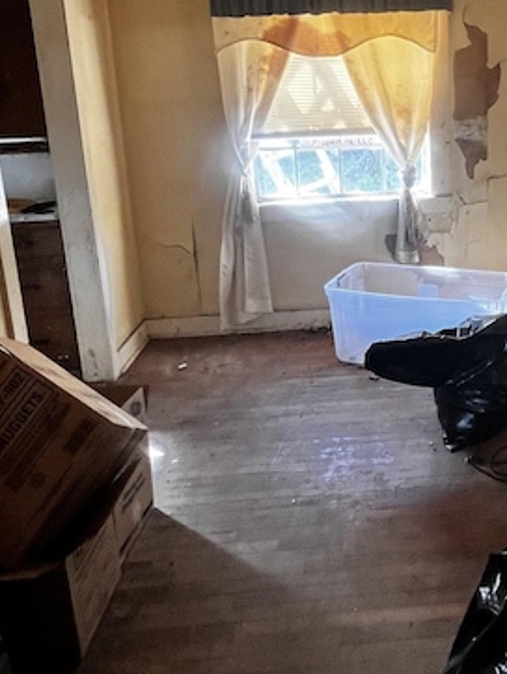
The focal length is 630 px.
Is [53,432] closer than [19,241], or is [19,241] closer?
[53,432]

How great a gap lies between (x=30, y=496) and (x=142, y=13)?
111 inches

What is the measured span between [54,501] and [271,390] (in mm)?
1641

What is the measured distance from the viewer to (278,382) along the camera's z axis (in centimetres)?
341

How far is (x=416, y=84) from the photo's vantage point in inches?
133

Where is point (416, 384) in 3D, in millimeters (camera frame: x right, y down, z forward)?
(693, 179, 2587)

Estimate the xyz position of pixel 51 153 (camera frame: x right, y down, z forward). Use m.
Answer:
(-0.96, -0.94, 3.23)

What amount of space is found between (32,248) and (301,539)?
83.3 inches

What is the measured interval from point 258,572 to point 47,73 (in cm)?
243

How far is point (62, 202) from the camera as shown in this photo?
3298mm

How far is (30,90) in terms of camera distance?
3625 millimetres

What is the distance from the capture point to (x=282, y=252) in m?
3.94

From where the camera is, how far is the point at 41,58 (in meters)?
3.06

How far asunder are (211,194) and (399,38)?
4.81ft

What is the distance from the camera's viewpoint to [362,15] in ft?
10.8

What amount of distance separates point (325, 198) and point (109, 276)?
4.32ft

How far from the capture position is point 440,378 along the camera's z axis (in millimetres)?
2527

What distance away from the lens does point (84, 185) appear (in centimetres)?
326

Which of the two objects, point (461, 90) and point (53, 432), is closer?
point (53, 432)

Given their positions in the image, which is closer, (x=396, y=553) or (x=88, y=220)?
(x=396, y=553)

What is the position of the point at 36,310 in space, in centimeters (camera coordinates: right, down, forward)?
(-108, -19, 361)
